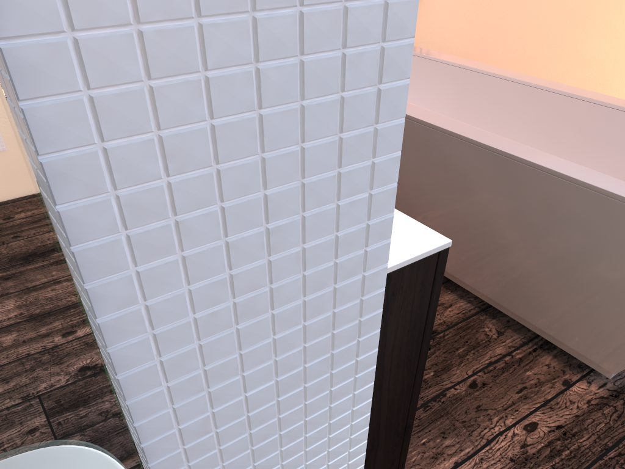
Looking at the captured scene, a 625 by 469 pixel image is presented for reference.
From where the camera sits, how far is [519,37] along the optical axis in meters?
3.90

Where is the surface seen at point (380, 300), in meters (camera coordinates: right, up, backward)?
(0.04, -0.03, -0.34)

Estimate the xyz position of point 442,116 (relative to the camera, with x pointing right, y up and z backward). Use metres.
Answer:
(0.46, 0.49, -1.90)

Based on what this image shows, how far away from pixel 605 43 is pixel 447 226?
235 centimetres

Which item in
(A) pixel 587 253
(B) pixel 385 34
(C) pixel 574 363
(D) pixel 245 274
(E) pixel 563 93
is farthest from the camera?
(E) pixel 563 93

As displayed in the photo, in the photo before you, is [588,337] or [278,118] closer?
[278,118]

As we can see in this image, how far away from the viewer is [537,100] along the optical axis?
226cm

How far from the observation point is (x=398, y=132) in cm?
27

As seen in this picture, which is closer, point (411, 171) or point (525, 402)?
point (525, 402)

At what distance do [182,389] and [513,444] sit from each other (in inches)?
59.9

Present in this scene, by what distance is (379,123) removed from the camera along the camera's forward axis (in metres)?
0.25

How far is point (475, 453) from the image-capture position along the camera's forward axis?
1544mm

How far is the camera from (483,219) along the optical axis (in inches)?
71.1

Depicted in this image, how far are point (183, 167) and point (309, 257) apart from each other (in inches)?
3.6

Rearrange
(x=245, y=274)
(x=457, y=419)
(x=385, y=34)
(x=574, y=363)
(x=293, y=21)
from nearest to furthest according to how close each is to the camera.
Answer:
(x=293, y=21)
(x=385, y=34)
(x=245, y=274)
(x=457, y=419)
(x=574, y=363)

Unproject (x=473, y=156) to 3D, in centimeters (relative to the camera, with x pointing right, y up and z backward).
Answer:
(52, 32, -174)

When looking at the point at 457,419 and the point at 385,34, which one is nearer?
the point at 385,34

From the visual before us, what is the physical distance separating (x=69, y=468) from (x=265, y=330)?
110 millimetres

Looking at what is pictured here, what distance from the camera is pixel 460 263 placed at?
2.01 m

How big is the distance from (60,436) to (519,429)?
5.32 ft

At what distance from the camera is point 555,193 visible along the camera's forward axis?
5.06 ft

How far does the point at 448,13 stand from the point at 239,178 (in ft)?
15.3

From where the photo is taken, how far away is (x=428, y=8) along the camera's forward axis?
449 centimetres
